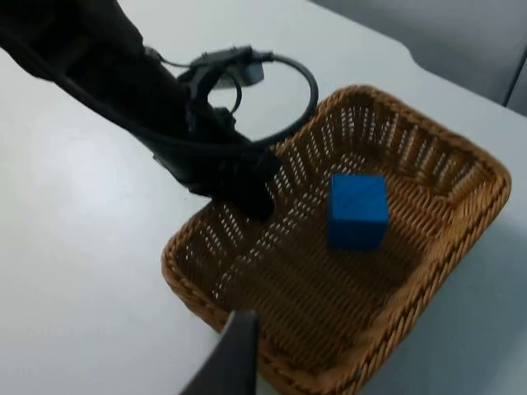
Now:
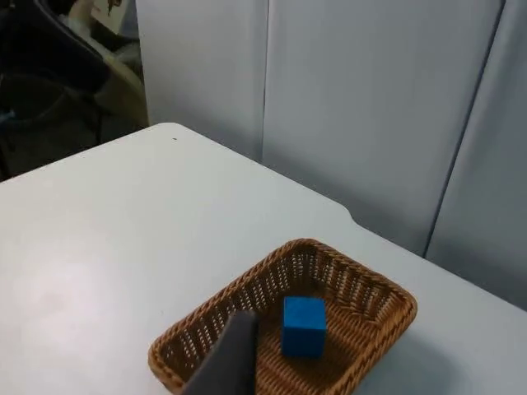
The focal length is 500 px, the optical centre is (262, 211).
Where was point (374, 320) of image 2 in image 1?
[447, 196]
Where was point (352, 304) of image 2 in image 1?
[418, 175]
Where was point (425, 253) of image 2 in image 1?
[507, 100]
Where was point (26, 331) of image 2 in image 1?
[33, 228]
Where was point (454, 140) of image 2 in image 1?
out of view
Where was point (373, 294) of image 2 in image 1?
[449, 162]
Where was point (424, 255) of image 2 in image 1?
[506, 102]
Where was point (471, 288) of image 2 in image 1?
out of view
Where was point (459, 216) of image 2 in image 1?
out of view
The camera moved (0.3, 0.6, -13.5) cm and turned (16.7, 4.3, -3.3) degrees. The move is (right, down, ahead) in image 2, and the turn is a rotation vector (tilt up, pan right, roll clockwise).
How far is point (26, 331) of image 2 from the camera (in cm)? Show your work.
Match in image 1: (33, 228)
Lens distortion: small
Without the rotation = (33, 228) rotated by (-16.7, -4.3, 3.3) degrees = (-33, 367)
Shift in x = -33 − 26 = -59 px
Pixels from centre = -33 − 262 = -295 px
Depth = (focal length × move right − pixels from centre × move ahead) / shift = (500 × 0.3 − (-295) × (-13.5)) / (-59) = (150 − 3982.5) / (-59) = -3832.5 / (-59) = 65.0 cm
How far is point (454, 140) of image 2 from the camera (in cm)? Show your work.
Match in image 1: out of view, so can't triangulate
Estimated depth ≈ 76.0 cm
